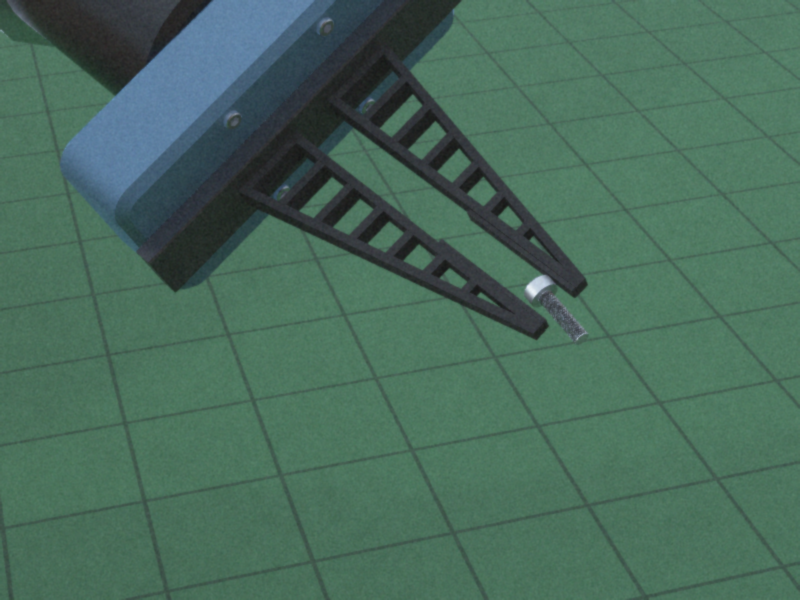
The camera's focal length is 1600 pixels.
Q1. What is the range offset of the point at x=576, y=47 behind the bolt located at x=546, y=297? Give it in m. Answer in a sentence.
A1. In this image, the point at x=576, y=47 is behind the bolt located at x=546, y=297 by roughly 0.570 meters.

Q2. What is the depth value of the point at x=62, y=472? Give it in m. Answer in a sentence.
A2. The image puts the point at x=62, y=472 at a depth of 0.604 meters.

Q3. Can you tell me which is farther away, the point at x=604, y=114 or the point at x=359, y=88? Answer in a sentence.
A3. Between the point at x=604, y=114 and the point at x=359, y=88, the object deeper in the scene is the point at x=604, y=114.

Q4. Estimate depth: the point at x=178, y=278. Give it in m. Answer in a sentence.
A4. Relative to the camera, the point at x=178, y=278 sits at a depth of 0.416 meters.

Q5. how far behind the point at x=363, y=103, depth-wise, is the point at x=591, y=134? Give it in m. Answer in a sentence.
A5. The extra depth of the point at x=591, y=134 over the point at x=363, y=103 is 0.407 meters.

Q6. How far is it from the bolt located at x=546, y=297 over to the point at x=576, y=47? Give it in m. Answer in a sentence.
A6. The point at x=576, y=47 lies at a distance from the bolt located at x=546, y=297 of about 0.593 meters.

